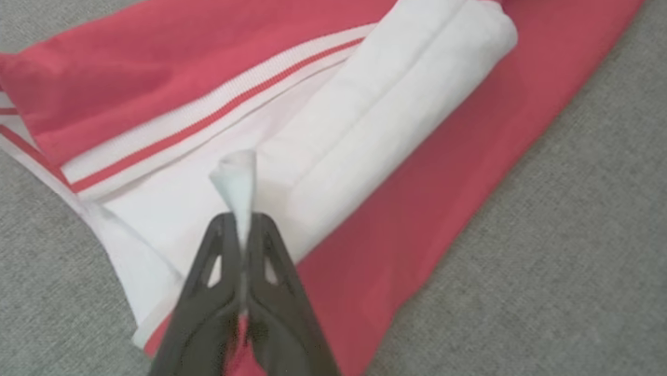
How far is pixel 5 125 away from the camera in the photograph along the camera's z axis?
0.142 m

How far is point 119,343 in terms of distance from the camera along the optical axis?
0.431ft

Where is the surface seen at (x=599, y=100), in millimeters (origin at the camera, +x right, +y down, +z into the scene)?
(104, -35, 202)

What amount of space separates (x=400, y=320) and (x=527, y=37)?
0.132 meters

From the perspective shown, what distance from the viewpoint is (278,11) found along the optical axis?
178mm

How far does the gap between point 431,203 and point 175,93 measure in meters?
0.096

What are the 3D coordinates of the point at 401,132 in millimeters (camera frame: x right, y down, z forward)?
(19, -16, 136)

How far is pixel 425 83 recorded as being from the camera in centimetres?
14.4

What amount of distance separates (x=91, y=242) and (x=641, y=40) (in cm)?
24.2

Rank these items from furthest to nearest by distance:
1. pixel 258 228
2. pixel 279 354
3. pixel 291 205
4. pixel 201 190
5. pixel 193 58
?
1. pixel 193 58
2. pixel 201 190
3. pixel 291 205
4. pixel 258 228
5. pixel 279 354

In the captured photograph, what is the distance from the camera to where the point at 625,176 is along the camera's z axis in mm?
188

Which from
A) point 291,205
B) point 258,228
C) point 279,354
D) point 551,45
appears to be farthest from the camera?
point 551,45

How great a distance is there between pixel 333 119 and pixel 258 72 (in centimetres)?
4.6

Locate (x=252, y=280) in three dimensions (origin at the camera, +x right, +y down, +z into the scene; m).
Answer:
(-0.014, 0.017, 0.081)

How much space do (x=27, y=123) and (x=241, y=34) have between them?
8.4cm

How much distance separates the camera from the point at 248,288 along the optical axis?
8.0 centimetres

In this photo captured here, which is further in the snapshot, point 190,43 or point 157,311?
point 190,43

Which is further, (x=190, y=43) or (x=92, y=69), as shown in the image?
(x=190, y=43)

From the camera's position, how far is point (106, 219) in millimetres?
141

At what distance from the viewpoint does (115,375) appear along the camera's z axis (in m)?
0.127

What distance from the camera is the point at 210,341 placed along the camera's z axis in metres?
0.068

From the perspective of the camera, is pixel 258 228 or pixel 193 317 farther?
pixel 258 228

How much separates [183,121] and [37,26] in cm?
11.4
